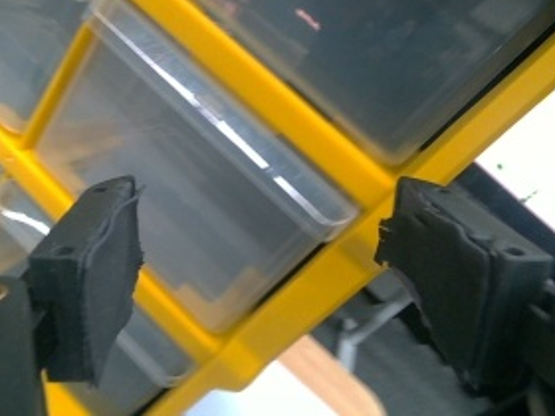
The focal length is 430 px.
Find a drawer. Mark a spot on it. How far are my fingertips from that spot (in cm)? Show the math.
Where the fingertips would meet: at (261, 203), depth ~ 11.2 cm
Drawer: at (240, 210), depth ~ 15.6 cm
Forward = object depth - fingertip depth = 15.6 - 11.2 = 4.4 cm
Right of the fingertips ~ -0.4 cm
Down from the fingertips ~ 0.5 cm
Distance = sqrt(forward**2 + right**2 + down**2) = sqrt(4.4**2 + (-0.4)**2 + 0.5**2) = 4.4 cm
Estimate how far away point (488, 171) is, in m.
1.365
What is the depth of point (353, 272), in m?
0.139
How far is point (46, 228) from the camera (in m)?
0.186
